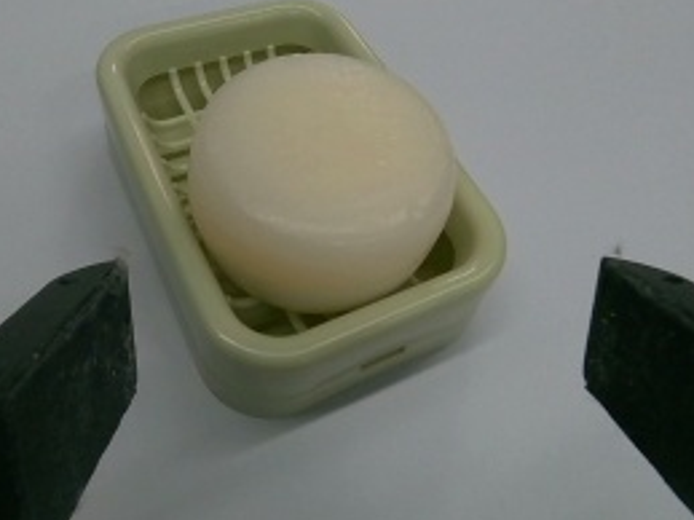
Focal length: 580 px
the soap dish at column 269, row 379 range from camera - 13.6 centimeters
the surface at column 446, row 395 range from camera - 16.6 centimeters
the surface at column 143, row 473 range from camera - 14.2 centimeters
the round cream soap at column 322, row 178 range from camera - 13.6 centimeters
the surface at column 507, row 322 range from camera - 18.2 centimeters
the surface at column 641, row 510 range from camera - 15.9 centimeters
